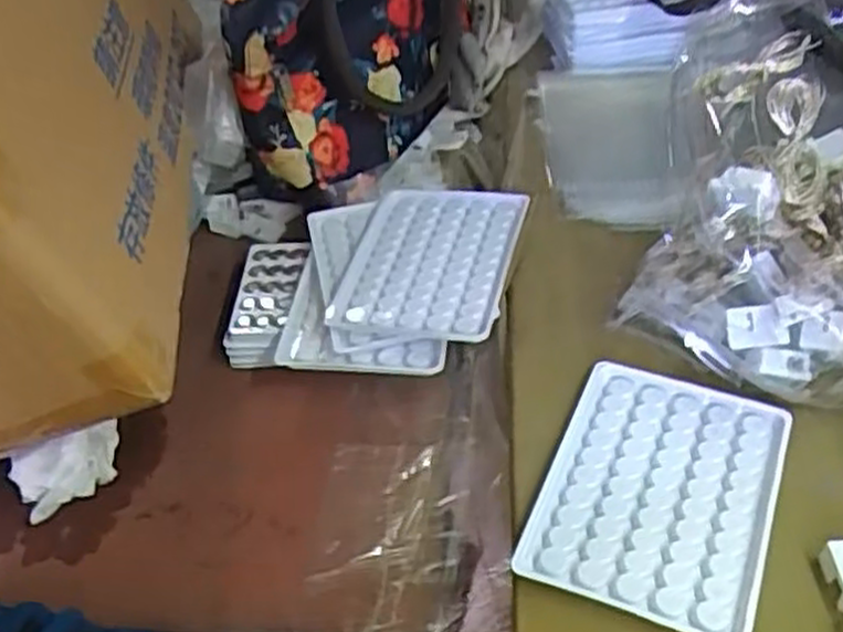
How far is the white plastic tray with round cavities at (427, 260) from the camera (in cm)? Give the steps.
Endpoints: (327, 324), (529, 197)
Real span: about 14.1 cm
Span in pixels = sqrt((529 - 327)^2 + (324 - 197)^2) = 239 px
Focal length: about 870 px
Depth = focal length * real span / span in pixels = 870 * 14.1 / 239 = 51.3 cm
